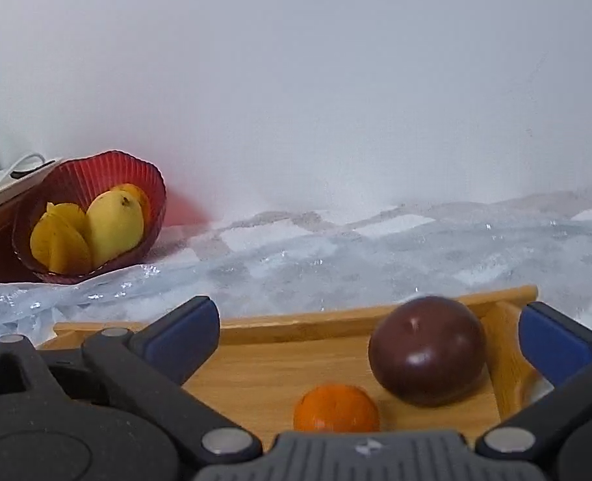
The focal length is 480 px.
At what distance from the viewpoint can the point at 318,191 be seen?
0.645 metres

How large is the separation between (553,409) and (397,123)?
0.553 metres

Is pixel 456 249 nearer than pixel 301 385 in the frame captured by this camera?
No

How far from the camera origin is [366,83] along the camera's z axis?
0.568m

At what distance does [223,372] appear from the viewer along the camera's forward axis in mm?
312

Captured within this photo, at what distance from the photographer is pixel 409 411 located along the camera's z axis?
0.243 m

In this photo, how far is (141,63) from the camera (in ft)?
2.052

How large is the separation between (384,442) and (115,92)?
698 mm

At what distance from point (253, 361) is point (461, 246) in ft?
0.736

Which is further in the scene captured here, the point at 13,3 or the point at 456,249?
the point at 13,3

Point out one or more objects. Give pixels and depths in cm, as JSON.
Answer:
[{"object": "purple fruit", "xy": [427, 353], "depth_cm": 23.0}]

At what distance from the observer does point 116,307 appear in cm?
44.2

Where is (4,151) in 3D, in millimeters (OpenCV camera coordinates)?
(-537, -142, 753)

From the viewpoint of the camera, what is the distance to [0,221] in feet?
1.821

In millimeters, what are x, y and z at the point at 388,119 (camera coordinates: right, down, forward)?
(114, -151, 581)

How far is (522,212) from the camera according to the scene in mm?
475

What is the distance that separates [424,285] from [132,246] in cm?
33.0
